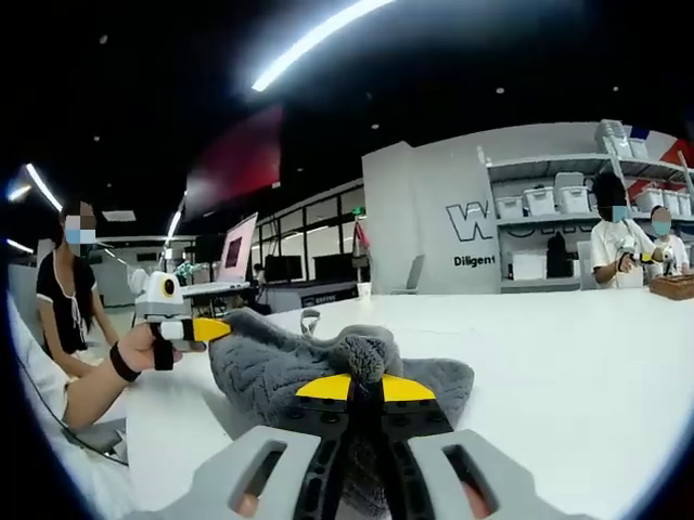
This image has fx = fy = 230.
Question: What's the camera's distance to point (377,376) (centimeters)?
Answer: Estimated at 11 centimeters.

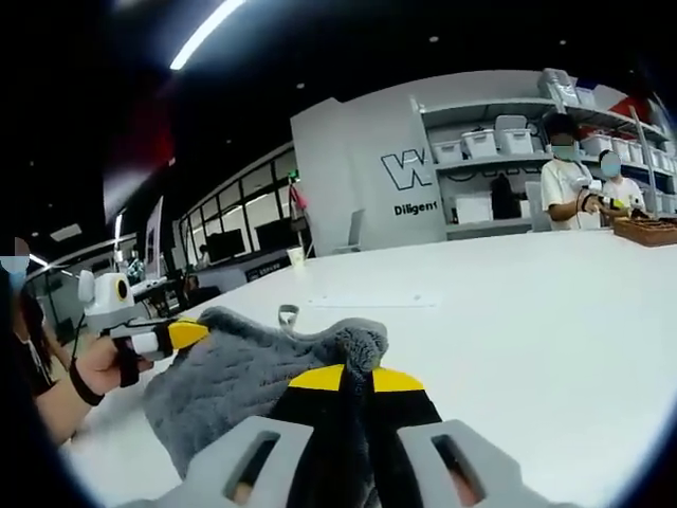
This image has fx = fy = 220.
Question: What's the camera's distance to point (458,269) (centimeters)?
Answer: Estimated at 49 centimeters.

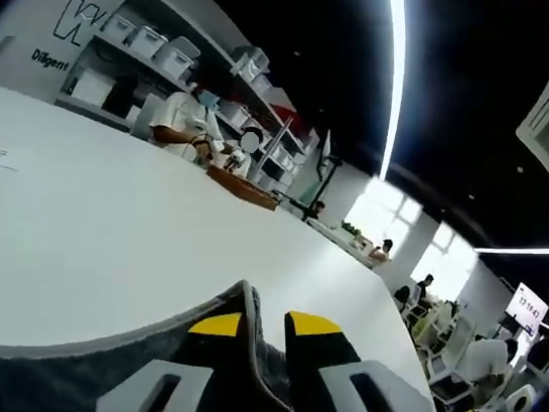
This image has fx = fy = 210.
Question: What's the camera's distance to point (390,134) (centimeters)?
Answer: Estimated at 284 centimeters.

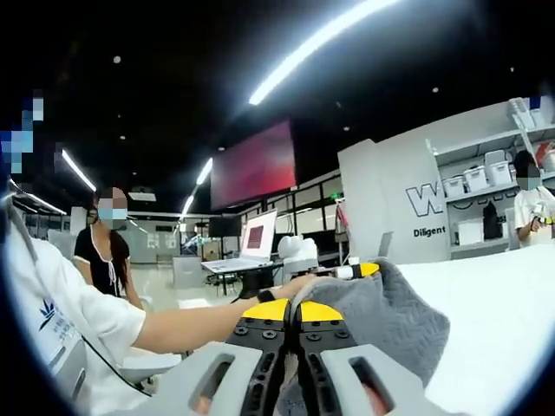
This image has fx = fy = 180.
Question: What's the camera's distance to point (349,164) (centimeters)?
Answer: Estimated at 298 centimeters.

